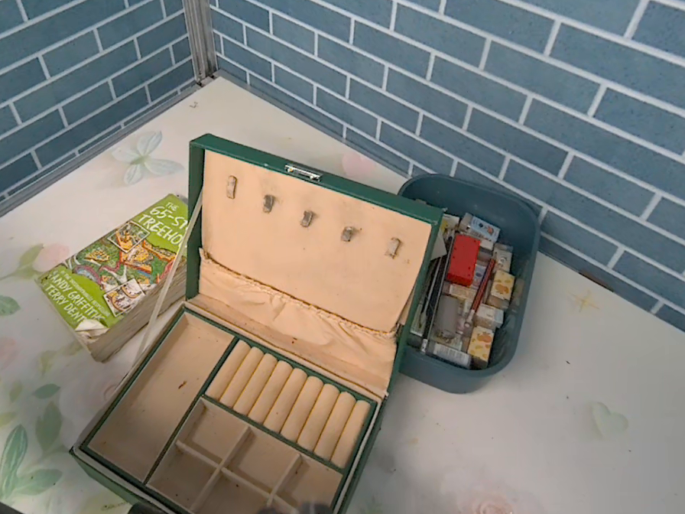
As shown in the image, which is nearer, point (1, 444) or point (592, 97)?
point (1, 444)

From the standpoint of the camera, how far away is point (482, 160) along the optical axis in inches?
27.32

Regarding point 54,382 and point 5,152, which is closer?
point 54,382

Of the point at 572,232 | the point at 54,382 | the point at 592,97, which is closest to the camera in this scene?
the point at 54,382

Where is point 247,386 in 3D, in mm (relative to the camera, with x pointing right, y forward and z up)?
(-93, 490, -115)

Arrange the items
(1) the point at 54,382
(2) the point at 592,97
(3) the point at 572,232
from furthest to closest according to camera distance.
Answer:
(3) the point at 572,232 > (2) the point at 592,97 > (1) the point at 54,382

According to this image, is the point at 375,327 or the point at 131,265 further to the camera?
the point at 131,265

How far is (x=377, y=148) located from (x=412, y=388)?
0.371 metres

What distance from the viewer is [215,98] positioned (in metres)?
0.856

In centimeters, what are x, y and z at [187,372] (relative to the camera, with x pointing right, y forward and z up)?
(-15.2, 49.1, -10.5)

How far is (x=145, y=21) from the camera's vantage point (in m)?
0.794

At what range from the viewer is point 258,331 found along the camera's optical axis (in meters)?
0.526

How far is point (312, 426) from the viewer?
475 millimetres

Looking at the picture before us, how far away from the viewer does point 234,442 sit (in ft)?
1.526

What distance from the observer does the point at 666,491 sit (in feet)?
1.741

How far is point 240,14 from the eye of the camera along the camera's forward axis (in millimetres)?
817

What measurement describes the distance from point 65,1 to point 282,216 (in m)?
0.486

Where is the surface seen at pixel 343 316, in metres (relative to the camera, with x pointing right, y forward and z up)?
(-0.002, 0.507, -0.053)

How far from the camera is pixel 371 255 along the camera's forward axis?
0.467 meters

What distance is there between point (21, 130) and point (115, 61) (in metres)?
0.181

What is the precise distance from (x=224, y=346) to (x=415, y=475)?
21.7 cm

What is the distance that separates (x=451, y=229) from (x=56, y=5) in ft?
1.999

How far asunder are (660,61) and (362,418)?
411mm
